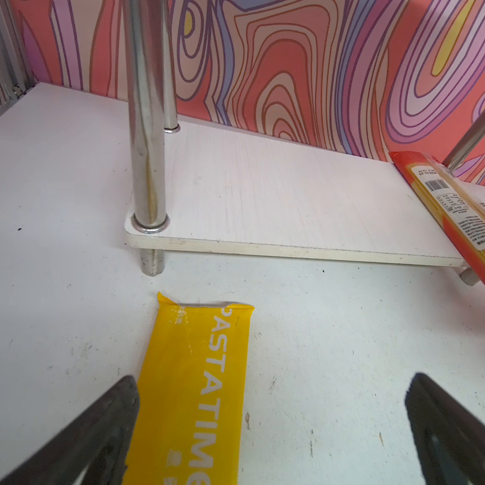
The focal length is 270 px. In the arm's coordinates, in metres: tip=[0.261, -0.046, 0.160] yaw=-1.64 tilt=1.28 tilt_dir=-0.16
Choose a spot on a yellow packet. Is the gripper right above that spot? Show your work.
Yellow packet: at (185, 441)
Where the gripper would land: (212, 464)
Error right in the image ≈ -0.020 m
Error up in the image ≈ 0.011 m
Image right, in the arm's axes = (cos(yaw), sin(yaw)) = (cos(-1.64), sin(-1.64)) = (-0.069, -0.998)
Image up, in the arm's axes = (-sin(yaw), cos(yaw)) = (0.998, -0.069)
Move = error right × image right + error up × image up = -0.020 × (-0.069, -0.998) + 0.011 × (0.998, -0.069) = (0.012, 0.019) m
Goal = tip + move = (0.261, -0.046) + (0.012, 0.019) = (0.273, -0.027) m
Length of the move = √(0.012² + 0.019²) = 0.022 m
Lined up (within 0.02 m)? 0.022 ≥ 0.02, so no
